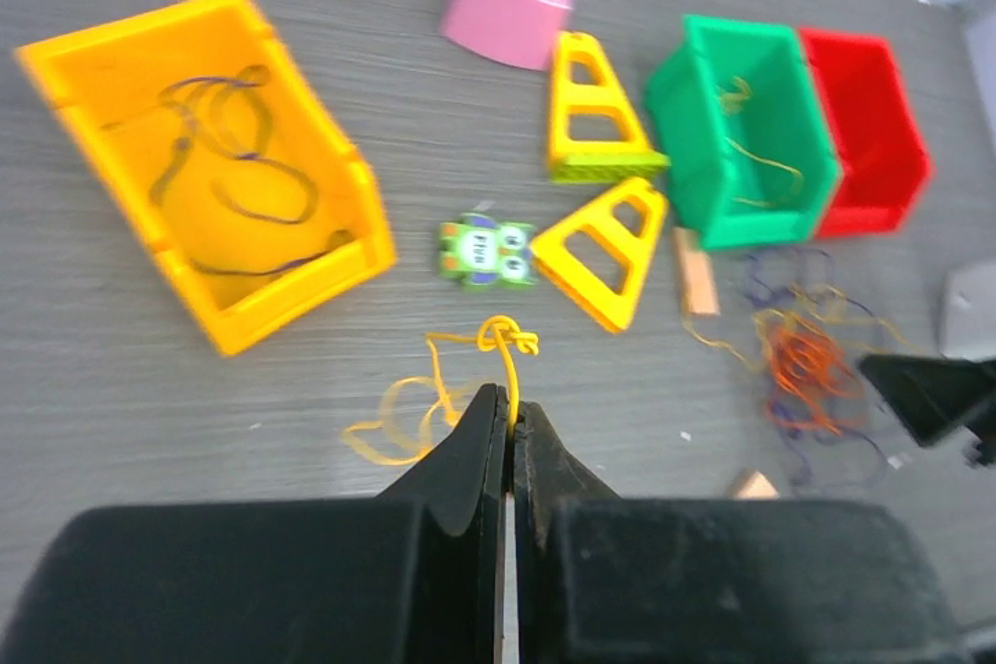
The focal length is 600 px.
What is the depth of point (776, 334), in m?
0.533
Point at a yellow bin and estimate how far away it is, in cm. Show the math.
Position in the image: (299, 284)
Endpoints: (125, 212), (308, 87)
Span in pixels = sqrt((308 - 125)**2 + (212 - 87)**2) = 222 px
Physical span ~ 12.1 cm
Depth = focal length * physical span / span in pixels = 600 * 12.1 / 222 = 32.7 cm
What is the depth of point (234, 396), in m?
0.368
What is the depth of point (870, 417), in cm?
55.2
